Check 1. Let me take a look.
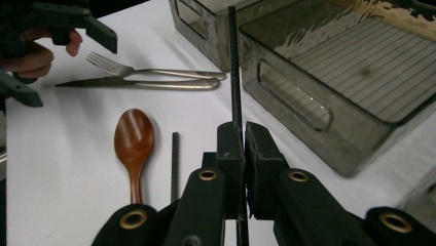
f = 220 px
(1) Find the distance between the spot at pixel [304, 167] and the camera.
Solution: It's roughly 19.6 centimetres from the lens.
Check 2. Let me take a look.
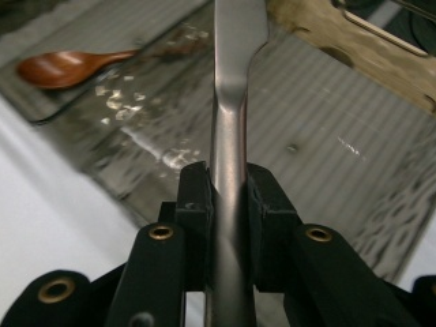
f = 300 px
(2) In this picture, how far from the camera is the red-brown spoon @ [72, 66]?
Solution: Approximately 24.8 centimetres.
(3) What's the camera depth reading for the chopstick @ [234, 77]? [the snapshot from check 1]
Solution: Approximately 12.3 centimetres.
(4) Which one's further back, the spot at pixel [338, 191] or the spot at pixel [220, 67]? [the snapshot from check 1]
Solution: The spot at pixel [220, 67], it's more distant.
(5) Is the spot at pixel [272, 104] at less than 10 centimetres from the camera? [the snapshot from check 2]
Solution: no
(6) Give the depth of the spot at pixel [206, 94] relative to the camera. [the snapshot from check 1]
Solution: Around 26.7 centimetres.
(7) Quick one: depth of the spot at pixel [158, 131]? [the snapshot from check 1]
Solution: 24.1 centimetres.
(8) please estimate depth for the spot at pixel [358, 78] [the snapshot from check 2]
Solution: The camera is 28.7 centimetres from the spot at pixel [358, 78].
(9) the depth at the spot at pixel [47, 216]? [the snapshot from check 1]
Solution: Roughly 19.7 centimetres from the viewpoint.
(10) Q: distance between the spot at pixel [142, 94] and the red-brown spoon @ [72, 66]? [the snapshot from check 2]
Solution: Just about 6.5 centimetres.
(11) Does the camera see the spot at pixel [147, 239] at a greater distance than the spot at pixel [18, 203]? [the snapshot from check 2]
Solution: no
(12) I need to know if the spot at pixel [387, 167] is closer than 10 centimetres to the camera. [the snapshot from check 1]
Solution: no
